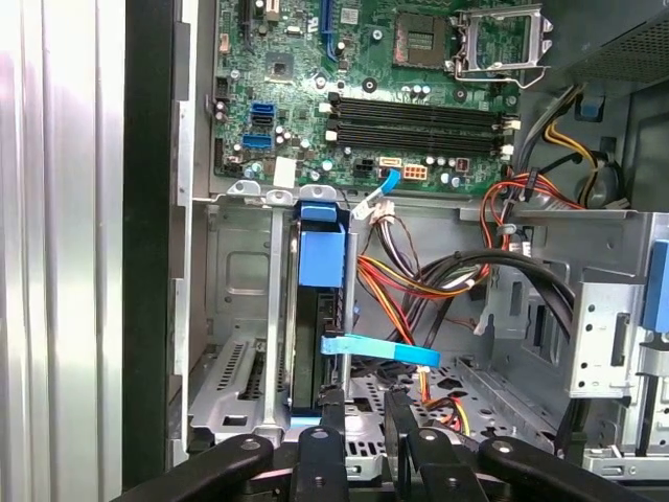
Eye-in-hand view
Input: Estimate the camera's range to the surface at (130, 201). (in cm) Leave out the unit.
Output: 17
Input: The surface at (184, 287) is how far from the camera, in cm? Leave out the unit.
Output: 18
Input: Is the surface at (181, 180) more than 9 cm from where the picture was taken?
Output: yes
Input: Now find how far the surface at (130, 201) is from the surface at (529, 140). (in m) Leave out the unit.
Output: 0.31
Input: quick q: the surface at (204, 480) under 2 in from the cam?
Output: no
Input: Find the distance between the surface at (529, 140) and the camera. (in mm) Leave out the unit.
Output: 338
